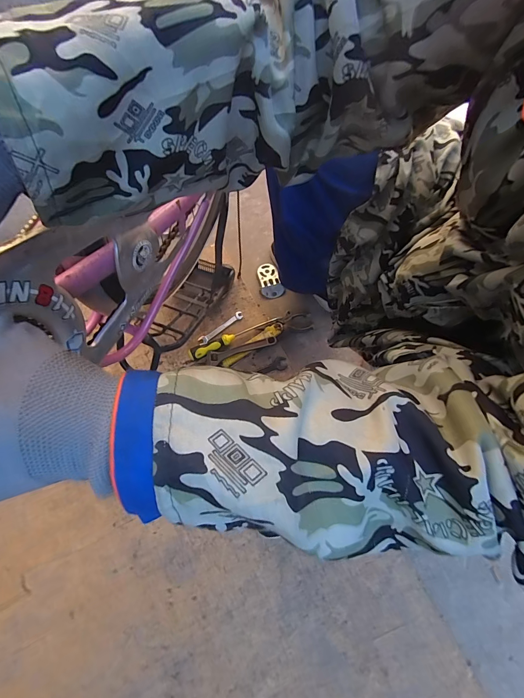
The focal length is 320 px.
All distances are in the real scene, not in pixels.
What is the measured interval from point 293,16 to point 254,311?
62.9cm

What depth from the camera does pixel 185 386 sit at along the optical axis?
0.168 metres

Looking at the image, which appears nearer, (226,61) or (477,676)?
(226,61)

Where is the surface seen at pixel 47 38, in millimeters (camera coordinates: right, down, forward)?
(-100, -144, 145)

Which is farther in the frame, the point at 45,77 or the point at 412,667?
the point at 412,667

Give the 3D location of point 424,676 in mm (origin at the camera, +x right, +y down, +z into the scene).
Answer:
(294, 595, 591)

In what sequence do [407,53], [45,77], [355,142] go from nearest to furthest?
[45,77], [407,53], [355,142]

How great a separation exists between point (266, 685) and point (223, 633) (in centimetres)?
11.1

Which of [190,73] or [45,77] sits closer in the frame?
[45,77]

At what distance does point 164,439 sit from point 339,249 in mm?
448

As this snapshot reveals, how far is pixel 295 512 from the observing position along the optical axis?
0.154m

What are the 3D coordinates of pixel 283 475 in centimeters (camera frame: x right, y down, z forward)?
(1.0, 6.1, 15.4)

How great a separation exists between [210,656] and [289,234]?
30.56 inches

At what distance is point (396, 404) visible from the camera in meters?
0.186

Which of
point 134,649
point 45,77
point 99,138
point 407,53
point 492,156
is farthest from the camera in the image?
point 134,649

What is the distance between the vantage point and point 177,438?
15.2 centimetres

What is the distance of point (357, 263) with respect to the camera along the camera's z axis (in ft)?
1.733

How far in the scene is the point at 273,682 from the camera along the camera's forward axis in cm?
58.5

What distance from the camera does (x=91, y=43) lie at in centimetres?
15.0

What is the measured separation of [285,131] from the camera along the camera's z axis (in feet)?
0.751

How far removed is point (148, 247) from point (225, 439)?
279 millimetres

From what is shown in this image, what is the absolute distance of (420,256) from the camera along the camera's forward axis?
420 mm

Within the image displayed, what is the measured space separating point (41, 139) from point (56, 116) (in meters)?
0.013
